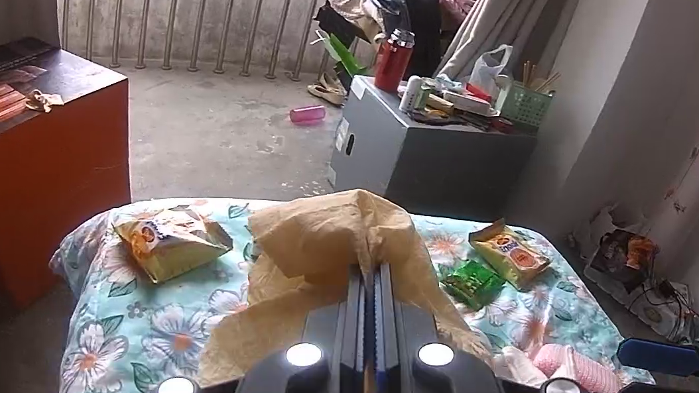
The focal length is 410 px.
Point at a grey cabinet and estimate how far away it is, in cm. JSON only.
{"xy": [422, 153], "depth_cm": 109.9}
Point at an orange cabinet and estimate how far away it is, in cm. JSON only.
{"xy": [31, 160], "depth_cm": 57.0}
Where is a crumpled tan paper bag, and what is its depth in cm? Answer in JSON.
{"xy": [329, 259], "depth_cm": 12.8}
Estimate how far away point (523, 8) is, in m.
1.296
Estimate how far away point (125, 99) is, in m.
0.792
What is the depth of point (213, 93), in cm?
180.7
